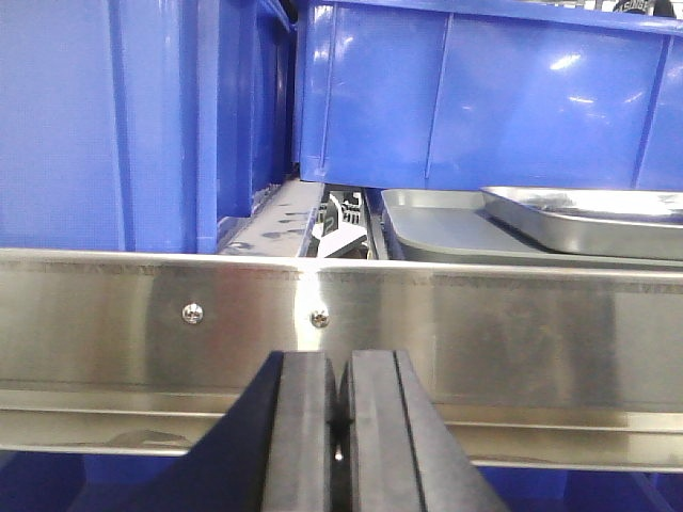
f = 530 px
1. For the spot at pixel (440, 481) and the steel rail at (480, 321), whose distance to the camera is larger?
The steel rail at (480, 321).
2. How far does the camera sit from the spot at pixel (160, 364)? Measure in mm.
About 238 mm.
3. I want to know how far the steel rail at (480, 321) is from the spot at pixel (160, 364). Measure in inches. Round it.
About 6 in.
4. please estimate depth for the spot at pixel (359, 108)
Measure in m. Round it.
About 0.48 m.
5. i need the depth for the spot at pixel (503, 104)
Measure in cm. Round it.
About 49 cm.
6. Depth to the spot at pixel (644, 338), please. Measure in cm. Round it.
About 24 cm.
